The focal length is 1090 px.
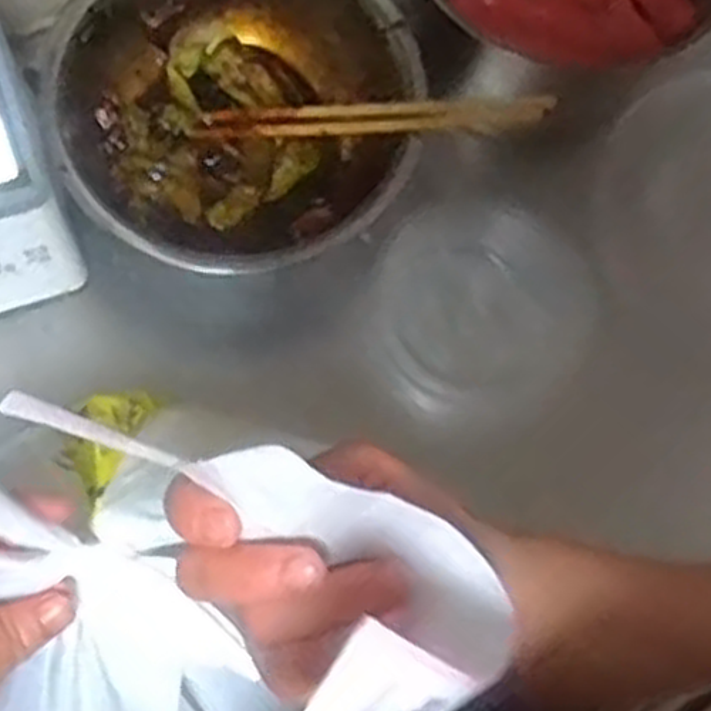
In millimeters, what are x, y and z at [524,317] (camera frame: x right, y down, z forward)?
(90, -19, 619)

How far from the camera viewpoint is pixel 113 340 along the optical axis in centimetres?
58.4

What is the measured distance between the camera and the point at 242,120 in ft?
1.981

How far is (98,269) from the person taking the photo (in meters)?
0.575

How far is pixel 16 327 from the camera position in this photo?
1.837 ft

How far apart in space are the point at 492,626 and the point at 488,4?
395mm

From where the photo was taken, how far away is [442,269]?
60.9 centimetres

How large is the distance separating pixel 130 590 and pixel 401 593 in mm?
111

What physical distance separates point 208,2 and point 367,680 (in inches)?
17.32

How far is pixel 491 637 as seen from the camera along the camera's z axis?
32.9 cm

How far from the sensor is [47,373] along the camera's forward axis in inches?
22.40

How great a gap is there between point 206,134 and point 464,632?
351 millimetres

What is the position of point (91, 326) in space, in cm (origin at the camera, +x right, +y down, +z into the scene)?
(-14.2, -1.6, 57.8)

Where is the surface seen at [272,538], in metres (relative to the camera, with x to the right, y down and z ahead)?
(-0.026, 0.056, 0.332)

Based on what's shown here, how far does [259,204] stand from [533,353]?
17.3 centimetres

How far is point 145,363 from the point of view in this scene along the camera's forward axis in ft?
1.939

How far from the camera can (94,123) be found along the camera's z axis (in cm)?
57.9
